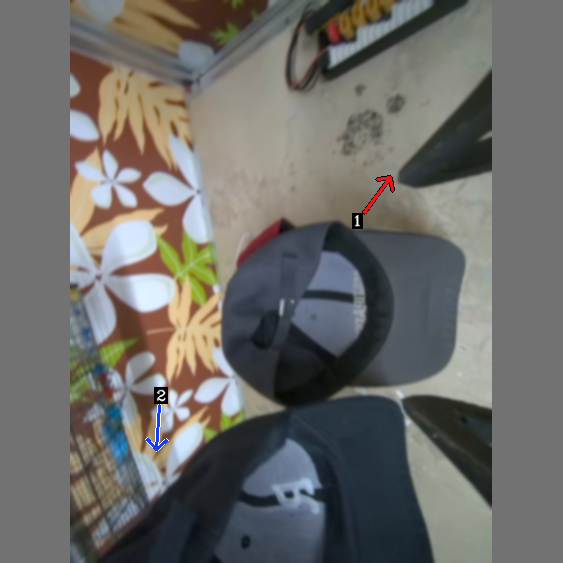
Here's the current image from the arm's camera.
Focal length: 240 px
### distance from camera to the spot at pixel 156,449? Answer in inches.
20.7 inches

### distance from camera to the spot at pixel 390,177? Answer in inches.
12.0 inches

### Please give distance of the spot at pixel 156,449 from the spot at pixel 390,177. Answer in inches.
27.1 inches

